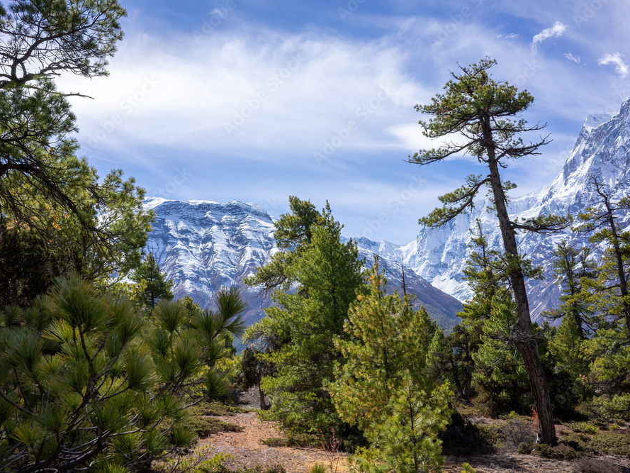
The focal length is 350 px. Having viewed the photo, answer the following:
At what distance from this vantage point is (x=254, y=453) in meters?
9.97

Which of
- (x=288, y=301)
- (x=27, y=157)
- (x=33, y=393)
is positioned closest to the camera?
(x=33, y=393)

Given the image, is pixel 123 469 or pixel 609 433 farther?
pixel 609 433

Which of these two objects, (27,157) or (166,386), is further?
(27,157)

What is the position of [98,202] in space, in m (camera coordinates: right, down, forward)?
(-4.84, -0.76, 7.65)

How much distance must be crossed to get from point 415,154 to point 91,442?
454 inches

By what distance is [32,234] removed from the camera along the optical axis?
8.10 m

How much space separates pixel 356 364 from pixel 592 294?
1367 cm

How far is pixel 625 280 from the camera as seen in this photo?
16.7 metres

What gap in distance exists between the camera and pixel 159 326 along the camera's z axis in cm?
307

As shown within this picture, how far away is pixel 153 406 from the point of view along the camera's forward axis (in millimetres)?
2938

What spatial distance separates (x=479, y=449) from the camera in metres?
12.8

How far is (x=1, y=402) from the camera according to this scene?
2.52 metres

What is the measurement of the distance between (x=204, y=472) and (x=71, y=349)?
5412 millimetres

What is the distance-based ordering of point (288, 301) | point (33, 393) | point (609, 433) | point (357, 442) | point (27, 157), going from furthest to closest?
1. point (609, 433)
2. point (288, 301)
3. point (357, 442)
4. point (27, 157)
5. point (33, 393)

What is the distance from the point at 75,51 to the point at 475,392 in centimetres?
3450

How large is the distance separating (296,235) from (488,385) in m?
15.9

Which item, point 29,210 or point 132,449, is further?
point 29,210

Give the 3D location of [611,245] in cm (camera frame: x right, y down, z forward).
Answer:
(1381, 40, 1664)

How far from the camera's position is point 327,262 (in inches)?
507

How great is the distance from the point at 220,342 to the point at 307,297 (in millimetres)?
11436

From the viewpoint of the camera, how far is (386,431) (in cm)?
516

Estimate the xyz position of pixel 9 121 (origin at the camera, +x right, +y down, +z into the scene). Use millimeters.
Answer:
(-4540, -1703, 5049)
